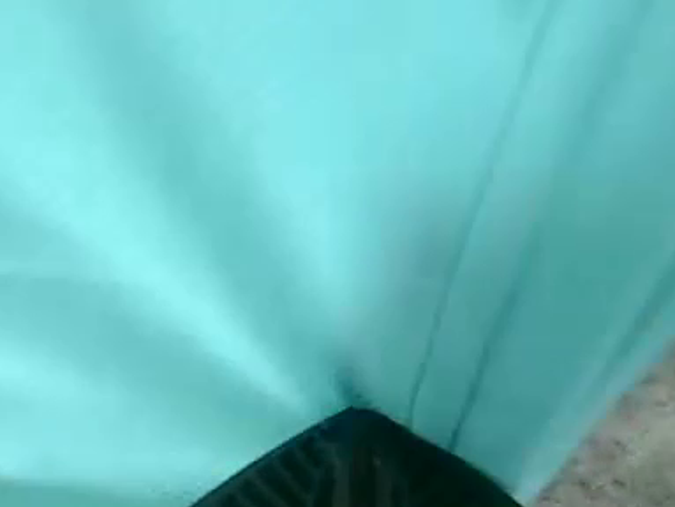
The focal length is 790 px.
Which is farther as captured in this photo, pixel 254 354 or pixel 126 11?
pixel 254 354

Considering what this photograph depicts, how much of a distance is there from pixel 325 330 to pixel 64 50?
0.053 m

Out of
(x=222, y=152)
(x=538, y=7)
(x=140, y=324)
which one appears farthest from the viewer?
(x=140, y=324)

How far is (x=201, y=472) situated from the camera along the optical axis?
14.9 cm

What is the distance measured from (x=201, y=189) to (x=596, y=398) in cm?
6.7

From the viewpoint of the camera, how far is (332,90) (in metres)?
0.103

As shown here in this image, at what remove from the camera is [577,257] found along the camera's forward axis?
0.105 metres

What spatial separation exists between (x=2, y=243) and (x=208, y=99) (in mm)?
46

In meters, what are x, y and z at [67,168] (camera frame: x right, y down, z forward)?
(-0.039, -0.012, 0.121)

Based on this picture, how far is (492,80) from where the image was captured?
0.315 ft

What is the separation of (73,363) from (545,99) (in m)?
0.093

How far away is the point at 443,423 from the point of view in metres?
0.128

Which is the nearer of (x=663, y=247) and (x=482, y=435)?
(x=663, y=247)

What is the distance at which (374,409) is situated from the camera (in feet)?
0.427

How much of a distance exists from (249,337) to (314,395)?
0.048 feet

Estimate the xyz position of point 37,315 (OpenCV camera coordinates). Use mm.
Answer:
(-49, 11, 138)

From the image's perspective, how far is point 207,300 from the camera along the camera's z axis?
0.420ft

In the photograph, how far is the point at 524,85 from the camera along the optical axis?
0.313ft

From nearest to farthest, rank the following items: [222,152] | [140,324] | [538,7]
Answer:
[538,7]
[222,152]
[140,324]

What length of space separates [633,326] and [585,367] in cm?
1.0

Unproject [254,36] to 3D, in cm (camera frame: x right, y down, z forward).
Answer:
(-1.0, -2.7, 10.2)

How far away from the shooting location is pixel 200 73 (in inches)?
4.22

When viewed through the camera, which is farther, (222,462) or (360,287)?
(222,462)
